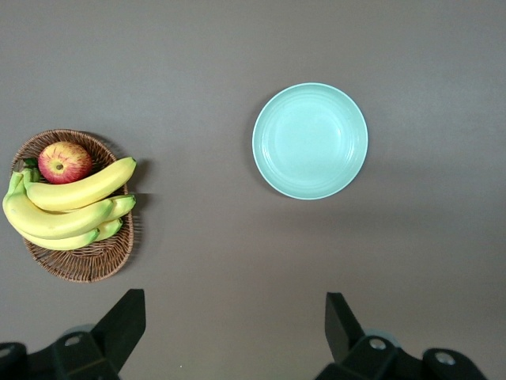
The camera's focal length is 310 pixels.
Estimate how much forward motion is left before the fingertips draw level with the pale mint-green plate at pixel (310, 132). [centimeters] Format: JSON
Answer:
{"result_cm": 39.2}
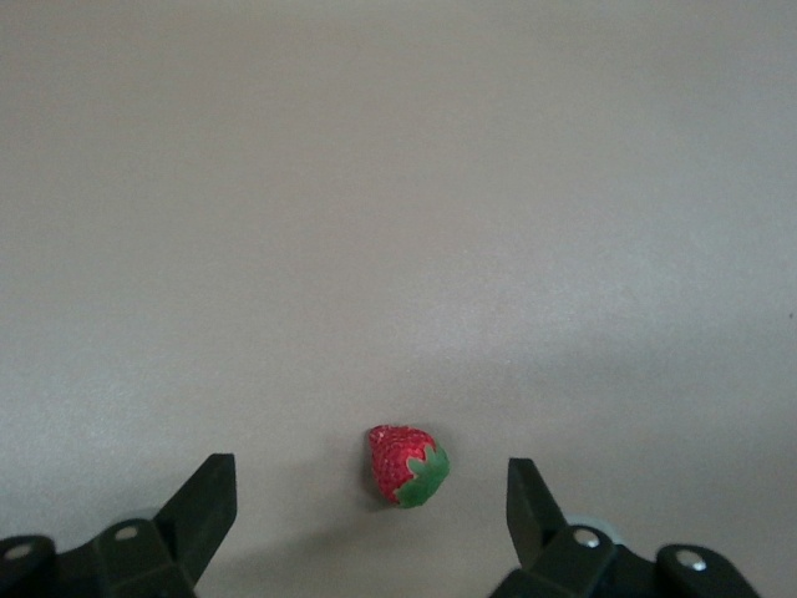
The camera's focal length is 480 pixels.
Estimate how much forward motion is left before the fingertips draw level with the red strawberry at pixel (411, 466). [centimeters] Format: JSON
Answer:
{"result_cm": 2.6}
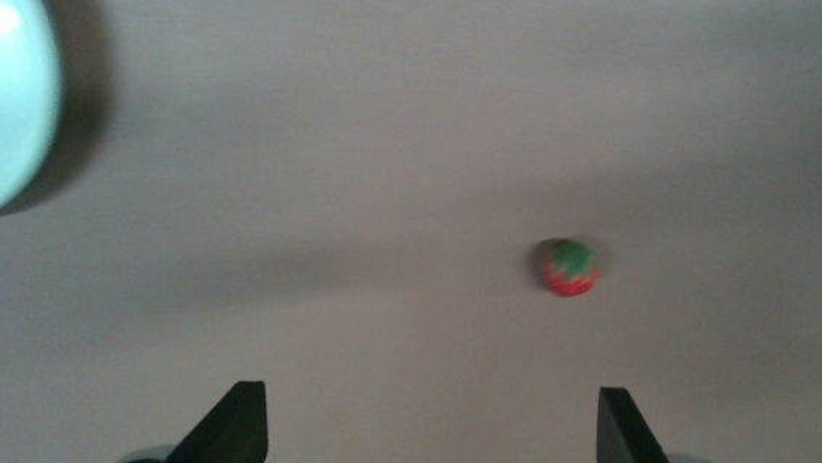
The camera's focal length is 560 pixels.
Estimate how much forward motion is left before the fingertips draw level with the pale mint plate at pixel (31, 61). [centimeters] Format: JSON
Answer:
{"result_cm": 13.0}
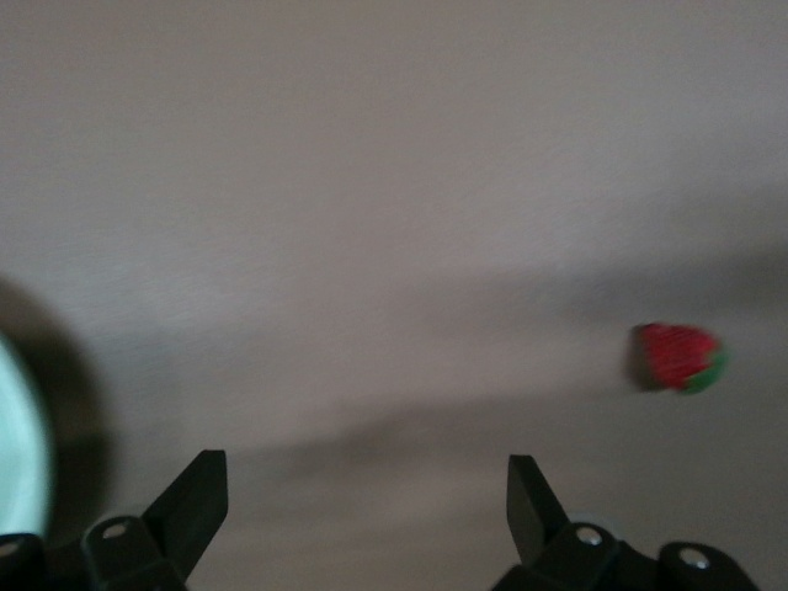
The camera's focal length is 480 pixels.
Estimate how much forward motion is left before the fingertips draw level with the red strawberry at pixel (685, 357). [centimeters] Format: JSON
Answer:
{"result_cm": 5.5}
